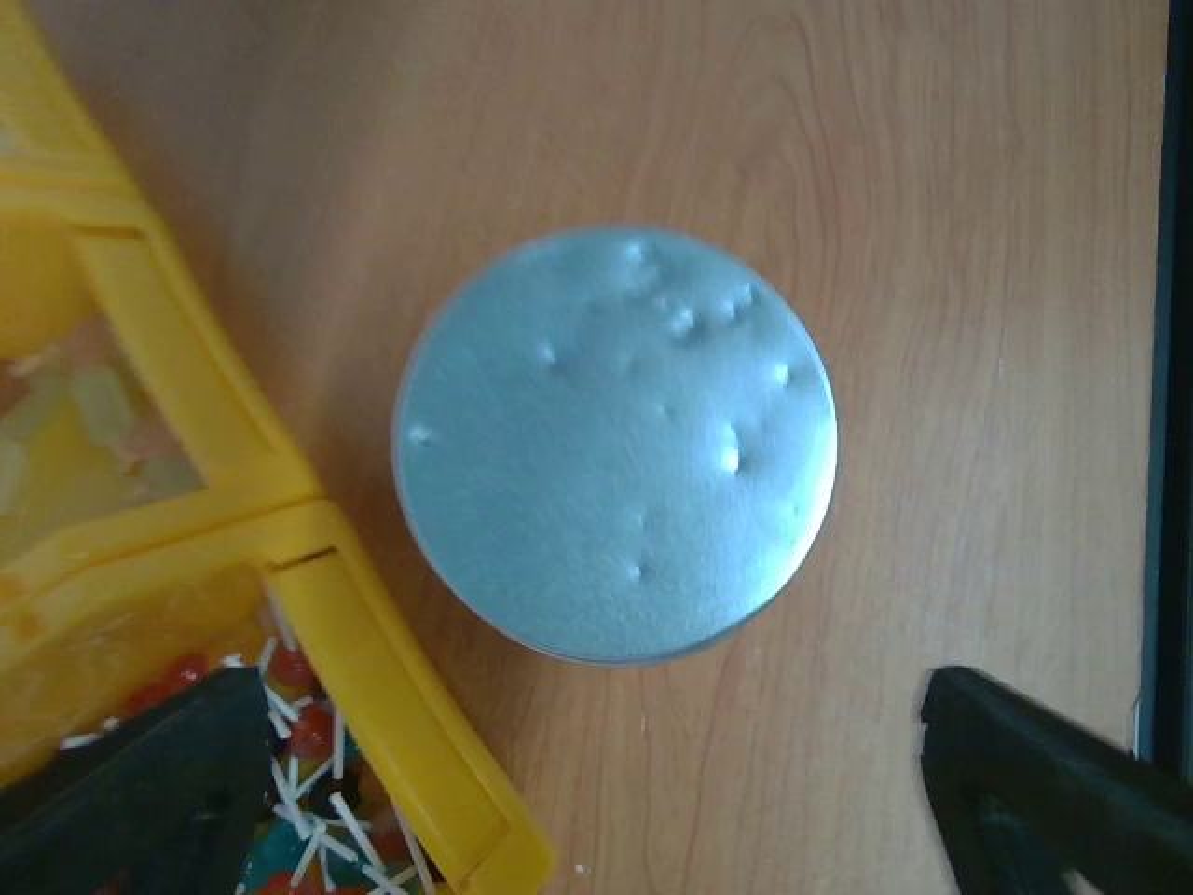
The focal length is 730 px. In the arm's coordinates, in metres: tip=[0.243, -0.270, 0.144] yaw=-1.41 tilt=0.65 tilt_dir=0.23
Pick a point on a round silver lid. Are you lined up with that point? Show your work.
Round silver lid: at (616, 418)
Where the gripper would land if it went straight down: (605, 686)
Gap right in the image ~ 0.002 m
Gap up in the image ~ 0.049 m
Image right, in the arm's axes = (cos(yaw), sin(yaw)) = (cos(-1.41), sin(-1.41)) = (0.160, -0.987)
Image up, in the arm's axes = (-sin(yaw), cos(yaw)) = (0.987, 0.160)
Move = gap right * image right + gap up * image up = 0.002 * (0.160, -0.987) + 0.049 * (0.987, 0.160) = (0.049, 0.006) m
Target = tip + move = (0.243, -0.270) + (0.049, 0.006) = (0.292, -0.264) m
Distance to move = sqrt(0.049**2 + 0.006**2) = 0.049 m
Lined up (within 0.02 m)? 0.049 >= 0.02, so no
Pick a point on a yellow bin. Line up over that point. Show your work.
Yellow bin: at (135, 550)
Where the gripper would land if it went straight down: (605, 686)
Gap right in the image ~ -0.111 m
Gap up in the image ~ 0.026 m
Image right, in the arm's axes = (cos(yaw), sin(yaw)) = (cos(-1.41), sin(-1.41)) = (0.160, -0.987)
Image up, in the arm's axes = (-sin(yaw), cos(yaw)) = (0.987, 0.160)
Move = gap right * image right + gap up * image up = -0.111 * (0.160, -0.987) + 0.026 * (0.987, 0.160) = (0.008, 0.114) m
Target = tip + move = (0.243, -0.270) + (0.008, 0.114) = (0.251, -0.156) m
Distance to move = sqrt(0.008**2 + 0.114**2) = 0.114 m
Lined up before moving (within 0.02 m)? 0.114 >= 0.02, so no
